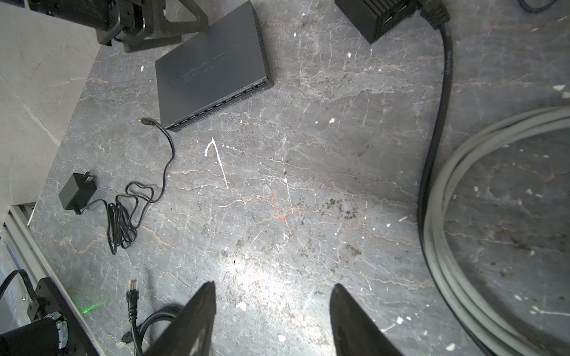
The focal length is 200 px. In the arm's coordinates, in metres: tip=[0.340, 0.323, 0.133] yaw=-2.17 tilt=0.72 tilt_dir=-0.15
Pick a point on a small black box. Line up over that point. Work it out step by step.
Small black box: pixel (370, 18)
Where the gripper would land: (312, 250)
Offset right in the image ≈ 0.067 m
Offset up in the image ≈ 0.200 m
Image right, in the arm's axes = (cos(yaw), sin(yaw)) = (cos(-2.17), sin(-2.17)) = (-0.564, -0.826)
Image up, in the arm's axes = (-sin(yaw), cos(yaw)) = (0.826, -0.564)
Move = offset right × image right + offset up × image up = 0.067 × (-0.564, -0.826) + 0.200 × (0.826, -0.564) = (0.127, -0.168) m
Goal = tip + move = (0.340, 0.323) + (0.127, -0.168) = (0.467, 0.155) m
Length of the move = √(0.127² + (-0.168)²) = 0.211 m
Lined up before the move (within 0.02 m)? 0.211 ≥ 0.02, so no
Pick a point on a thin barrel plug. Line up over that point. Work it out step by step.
Thin barrel plug: pixel (146, 120)
Where the gripper would land: (312, 250)
Offset right in the image ≈ -0.258 m
Offset up in the image ≈ 0.174 m
Image right, in the arm's axes = (cos(yaw), sin(yaw)) = (cos(-2.17), sin(-2.17)) = (-0.564, -0.826)
Image up, in the arm's axes = (-sin(yaw), cos(yaw)) = (0.826, -0.564)
Move = offset right × image right + offset up × image up = -0.258 × (-0.564, -0.826) + 0.174 × (0.826, -0.564) = (0.289, 0.115) m
Goal = tip + move = (0.340, 0.323) + (0.289, 0.115) = (0.629, 0.438) m
Length of the move = √(0.289² + 0.115²) = 0.311 m
Lined up before the move (within 0.02 m)? 0.311 ≥ 0.02, so no
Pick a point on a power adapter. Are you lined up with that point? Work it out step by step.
Power adapter: pixel (76, 190)
Where the gripper would land: (312, 250)
Offset right in the image ≈ -0.379 m
Offset up in the image ≈ 0.072 m
Image right, in the arm's axes = (cos(yaw), sin(yaw)) = (cos(-2.17), sin(-2.17)) = (-0.564, -0.826)
Image up, in the arm's axes = (-sin(yaw), cos(yaw)) = (0.826, -0.564)
Move = offset right × image right + offset up × image up = -0.379 × (-0.564, -0.826) + 0.072 × (0.826, -0.564) = (0.273, 0.272) m
Goal = tip + move = (0.340, 0.323) + (0.273, 0.272) = (0.613, 0.595) m
Length of the move = √(0.273² + 0.272²) = 0.385 m
Lined up (within 0.02 m)? 0.385 ≥ 0.02, so no
